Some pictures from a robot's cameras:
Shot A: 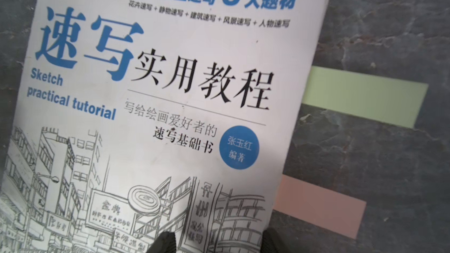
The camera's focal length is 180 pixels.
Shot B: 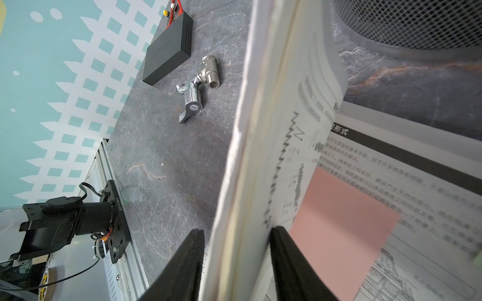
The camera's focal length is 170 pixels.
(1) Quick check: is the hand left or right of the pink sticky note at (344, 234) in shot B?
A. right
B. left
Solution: B
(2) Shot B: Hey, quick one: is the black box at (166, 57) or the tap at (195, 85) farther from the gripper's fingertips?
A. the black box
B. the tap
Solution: A
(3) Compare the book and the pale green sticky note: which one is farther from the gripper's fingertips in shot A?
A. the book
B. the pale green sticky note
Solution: B
